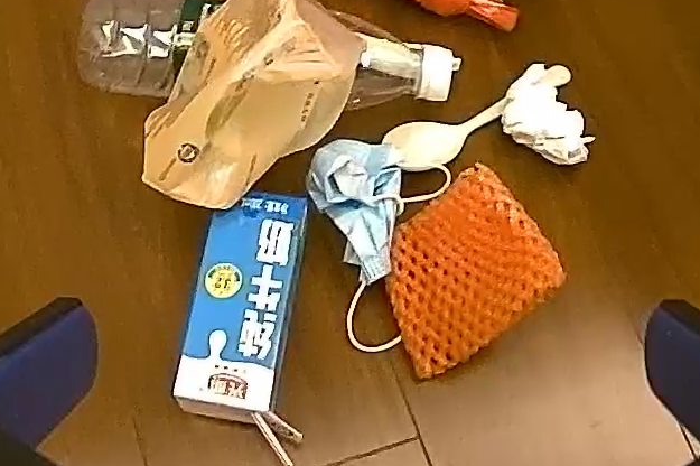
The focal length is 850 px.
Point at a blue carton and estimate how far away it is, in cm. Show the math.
Location: (246, 301)
Edge pixels: (184, 325), (289, 329)
Apparent size = √((289 − 184)² + (329 − 325)²) = 105 px
Actual size ≈ 5.3 cm
Distance from the camera = focal length × actual size ÷ apparent size = 850 × 5.3 ÷ 105 = 42.9 cm
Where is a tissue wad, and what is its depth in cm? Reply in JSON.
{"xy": [547, 117], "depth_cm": 51.3}
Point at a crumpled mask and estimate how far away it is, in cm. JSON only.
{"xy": [358, 195], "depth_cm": 44.8}
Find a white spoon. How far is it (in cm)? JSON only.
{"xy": [435, 139], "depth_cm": 51.7}
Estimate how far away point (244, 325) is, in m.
0.411
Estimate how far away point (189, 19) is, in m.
0.485
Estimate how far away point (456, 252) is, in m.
0.435
